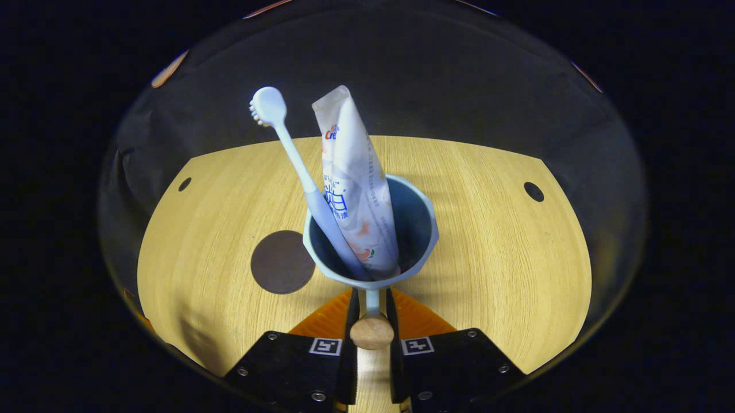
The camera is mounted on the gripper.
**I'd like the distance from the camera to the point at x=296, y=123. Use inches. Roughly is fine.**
13

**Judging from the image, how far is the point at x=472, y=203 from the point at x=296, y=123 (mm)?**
372

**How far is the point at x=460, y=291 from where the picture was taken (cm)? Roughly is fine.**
18

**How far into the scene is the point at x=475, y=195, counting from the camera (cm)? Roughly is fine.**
26

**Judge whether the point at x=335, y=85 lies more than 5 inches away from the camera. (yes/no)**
yes

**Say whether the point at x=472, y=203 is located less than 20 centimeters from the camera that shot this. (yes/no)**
no

